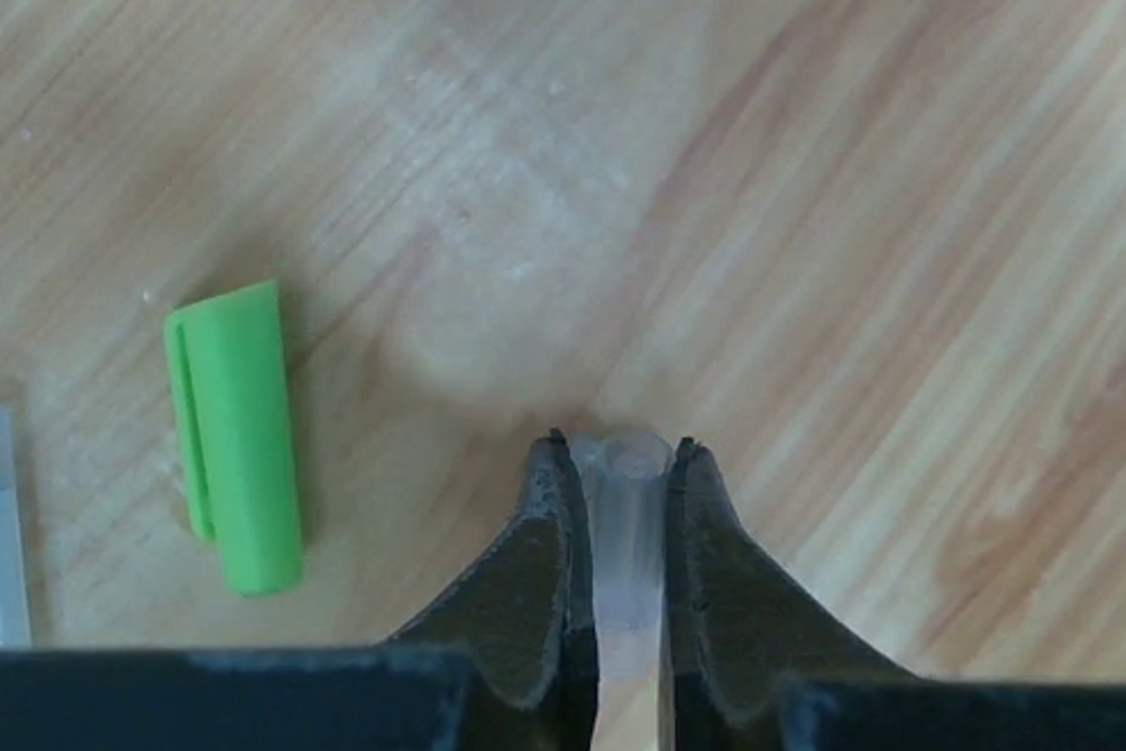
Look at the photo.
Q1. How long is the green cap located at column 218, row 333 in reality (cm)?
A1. 4.0 centimeters

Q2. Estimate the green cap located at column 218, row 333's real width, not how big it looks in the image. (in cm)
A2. 1.5 centimeters

